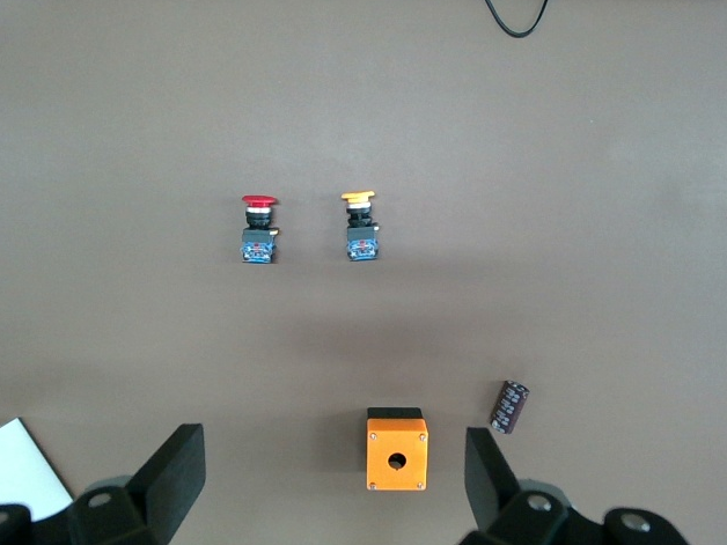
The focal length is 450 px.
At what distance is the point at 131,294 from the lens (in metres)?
0.562

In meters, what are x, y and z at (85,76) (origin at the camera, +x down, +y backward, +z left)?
(-0.227, -0.520, 0.323)

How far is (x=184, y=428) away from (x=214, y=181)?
44.3cm

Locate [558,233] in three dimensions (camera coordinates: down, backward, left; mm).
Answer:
(-49, -551, -242)

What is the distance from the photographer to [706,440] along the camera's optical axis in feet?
1.960

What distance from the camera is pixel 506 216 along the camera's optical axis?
0.548m

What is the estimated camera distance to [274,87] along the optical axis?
0.522m

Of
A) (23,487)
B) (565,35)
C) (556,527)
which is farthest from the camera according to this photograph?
(23,487)

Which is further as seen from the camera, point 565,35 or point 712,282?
point 712,282

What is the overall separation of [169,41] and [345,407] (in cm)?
49.2

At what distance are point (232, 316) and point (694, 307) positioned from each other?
593 millimetres

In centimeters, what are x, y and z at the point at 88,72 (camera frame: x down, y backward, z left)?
(-23.2, -51.9, 31.8)

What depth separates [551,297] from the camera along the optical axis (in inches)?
22.24

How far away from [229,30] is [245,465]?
1.786ft

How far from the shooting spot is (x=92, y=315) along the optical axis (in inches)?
22.29

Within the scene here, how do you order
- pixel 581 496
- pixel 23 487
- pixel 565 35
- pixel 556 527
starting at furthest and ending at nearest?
pixel 581 496
pixel 23 487
pixel 565 35
pixel 556 527

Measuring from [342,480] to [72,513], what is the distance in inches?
21.72

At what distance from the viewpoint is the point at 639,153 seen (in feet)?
1.758

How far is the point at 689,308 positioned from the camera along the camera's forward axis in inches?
22.35

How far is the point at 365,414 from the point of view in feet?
1.932

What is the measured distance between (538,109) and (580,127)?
0.056 meters

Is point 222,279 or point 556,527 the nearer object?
point 556,527

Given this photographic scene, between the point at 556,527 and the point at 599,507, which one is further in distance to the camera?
the point at 599,507
